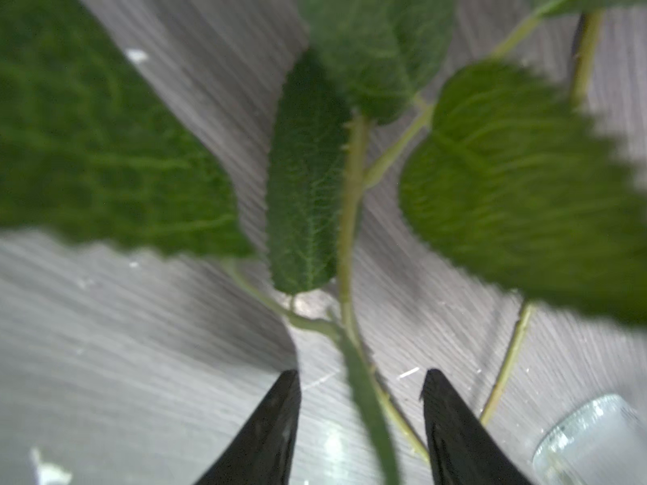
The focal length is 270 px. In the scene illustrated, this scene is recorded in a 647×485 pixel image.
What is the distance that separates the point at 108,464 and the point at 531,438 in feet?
0.81

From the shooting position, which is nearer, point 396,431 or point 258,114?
point 258,114

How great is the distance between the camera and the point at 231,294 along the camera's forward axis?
0.09m

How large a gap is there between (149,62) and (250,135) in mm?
22

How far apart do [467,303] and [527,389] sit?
97 millimetres

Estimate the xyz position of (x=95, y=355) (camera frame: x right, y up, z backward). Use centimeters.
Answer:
(-6.3, -3.0, -8.7)

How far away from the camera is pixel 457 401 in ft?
0.24

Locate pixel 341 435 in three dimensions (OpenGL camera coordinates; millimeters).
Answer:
(9, -85, -130)

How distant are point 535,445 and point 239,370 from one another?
9.32 inches

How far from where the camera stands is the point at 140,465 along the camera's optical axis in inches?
4.38

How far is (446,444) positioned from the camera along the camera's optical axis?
0.232 ft

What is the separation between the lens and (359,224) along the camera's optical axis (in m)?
0.08

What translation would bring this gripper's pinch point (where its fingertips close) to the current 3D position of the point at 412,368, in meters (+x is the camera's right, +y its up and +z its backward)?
(0.028, -0.005, -0.024)

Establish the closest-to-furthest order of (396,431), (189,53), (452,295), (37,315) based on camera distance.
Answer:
(189,53)
(37,315)
(452,295)
(396,431)

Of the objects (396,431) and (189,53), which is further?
(396,431)

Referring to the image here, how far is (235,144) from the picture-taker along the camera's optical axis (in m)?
0.07

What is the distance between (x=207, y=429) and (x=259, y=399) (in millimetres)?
21

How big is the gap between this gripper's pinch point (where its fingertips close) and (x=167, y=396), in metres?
0.06

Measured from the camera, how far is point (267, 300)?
0.291 ft

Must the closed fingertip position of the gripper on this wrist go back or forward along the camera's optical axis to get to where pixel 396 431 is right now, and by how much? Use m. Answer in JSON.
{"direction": "forward", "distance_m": 0.044}

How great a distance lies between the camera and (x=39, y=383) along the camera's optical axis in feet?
0.29

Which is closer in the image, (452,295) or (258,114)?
(258,114)

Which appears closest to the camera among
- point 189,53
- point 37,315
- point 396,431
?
point 189,53

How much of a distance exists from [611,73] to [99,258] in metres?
0.15

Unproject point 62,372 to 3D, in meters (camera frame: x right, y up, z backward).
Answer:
(-0.071, -0.033, -0.087)

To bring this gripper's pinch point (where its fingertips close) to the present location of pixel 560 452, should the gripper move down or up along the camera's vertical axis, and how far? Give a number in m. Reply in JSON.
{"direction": "down", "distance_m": 0.095}

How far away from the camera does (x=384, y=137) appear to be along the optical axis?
0.07 meters
